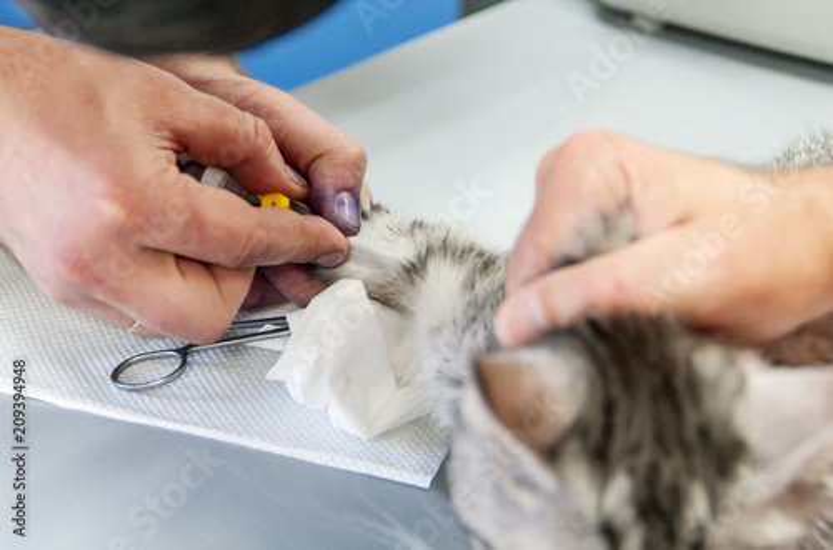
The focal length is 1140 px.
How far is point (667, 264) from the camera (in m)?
0.349
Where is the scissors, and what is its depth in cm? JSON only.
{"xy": [192, 347], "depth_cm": 46.6}
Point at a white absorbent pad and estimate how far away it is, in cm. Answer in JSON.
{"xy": [350, 362], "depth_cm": 43.8}
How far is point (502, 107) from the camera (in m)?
0.619
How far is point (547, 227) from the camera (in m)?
0.365
